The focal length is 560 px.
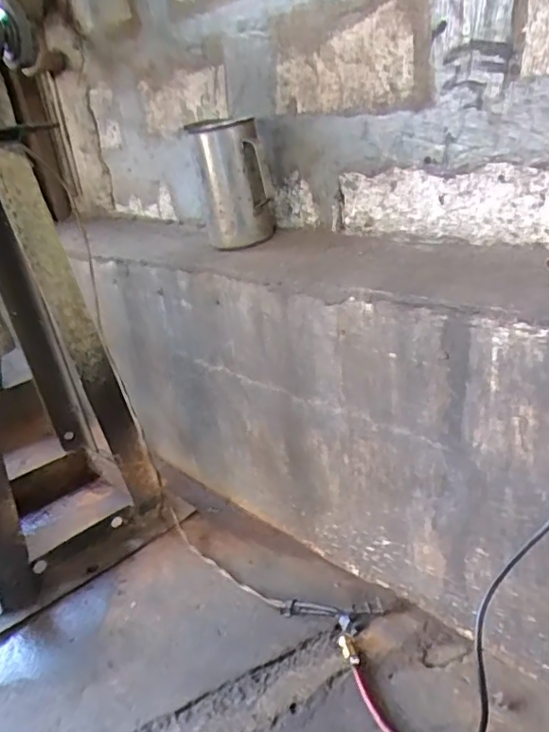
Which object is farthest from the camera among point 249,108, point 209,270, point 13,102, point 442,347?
point 13,102

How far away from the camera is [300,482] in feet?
3.281

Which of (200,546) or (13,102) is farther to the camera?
(13,102)

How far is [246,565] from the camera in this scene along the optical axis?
103.0cm

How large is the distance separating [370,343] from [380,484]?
8.92 inches

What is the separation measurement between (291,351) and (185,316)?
12.21 inches

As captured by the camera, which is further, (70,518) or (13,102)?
(13,102)

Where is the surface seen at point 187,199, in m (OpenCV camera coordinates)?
(-0.197, -0.379, 1.268)

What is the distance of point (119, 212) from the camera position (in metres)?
1.568

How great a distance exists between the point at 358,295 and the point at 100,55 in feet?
3.239

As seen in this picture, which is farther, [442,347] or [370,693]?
[370,693]

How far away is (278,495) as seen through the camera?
1.064 metres

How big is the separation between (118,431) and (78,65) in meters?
0.968

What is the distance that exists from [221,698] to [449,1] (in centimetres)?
98.4

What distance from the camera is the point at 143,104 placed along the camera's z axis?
128.0 cm

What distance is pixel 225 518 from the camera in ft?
3.864

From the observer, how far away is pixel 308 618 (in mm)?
885

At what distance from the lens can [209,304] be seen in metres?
1.002

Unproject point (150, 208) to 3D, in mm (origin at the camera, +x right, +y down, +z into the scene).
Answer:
(-311, -396, 1405)

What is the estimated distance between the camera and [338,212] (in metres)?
0.971

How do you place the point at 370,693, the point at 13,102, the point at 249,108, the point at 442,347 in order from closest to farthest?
1. the point at 442,347
2. the point at 370,693
3. the point at 249,108
4. the point at 13,102

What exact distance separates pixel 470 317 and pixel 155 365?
80.9cm

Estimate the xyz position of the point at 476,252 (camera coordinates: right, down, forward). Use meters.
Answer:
(0.277, -0.156, 0.766)
